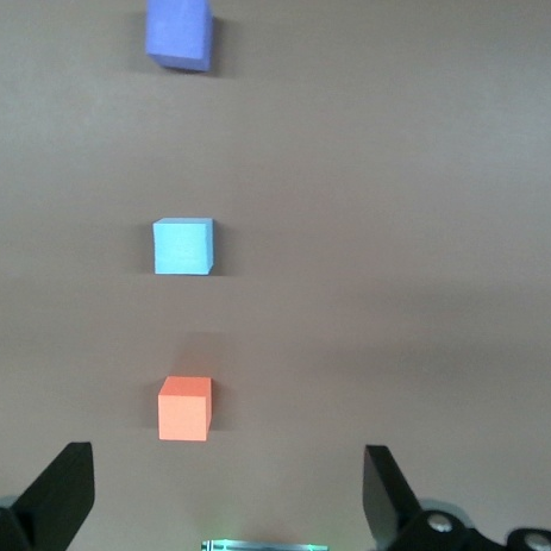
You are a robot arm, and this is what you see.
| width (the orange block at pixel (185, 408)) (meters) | 0.068 |
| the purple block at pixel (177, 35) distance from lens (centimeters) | 47.3 |
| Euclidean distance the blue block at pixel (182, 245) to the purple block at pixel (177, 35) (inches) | 8.7 |
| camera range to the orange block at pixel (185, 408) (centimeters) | 58.1 |
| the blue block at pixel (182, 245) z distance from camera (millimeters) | 524 |
